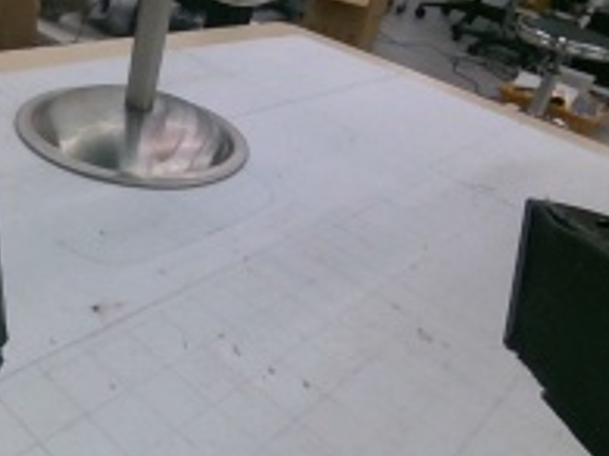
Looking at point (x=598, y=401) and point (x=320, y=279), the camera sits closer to point (x=598, y=401).
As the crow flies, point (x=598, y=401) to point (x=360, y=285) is 25.3 cm.
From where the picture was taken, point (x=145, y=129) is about 41.2 cm away.
